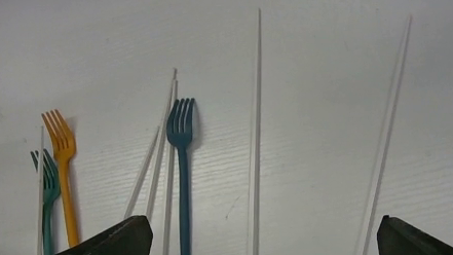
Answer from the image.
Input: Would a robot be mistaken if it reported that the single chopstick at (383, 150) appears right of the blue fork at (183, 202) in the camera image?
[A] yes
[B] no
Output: B
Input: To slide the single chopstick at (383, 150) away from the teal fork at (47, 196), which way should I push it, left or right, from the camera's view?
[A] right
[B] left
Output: A
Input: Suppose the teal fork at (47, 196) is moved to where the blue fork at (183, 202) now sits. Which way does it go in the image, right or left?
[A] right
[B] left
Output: A
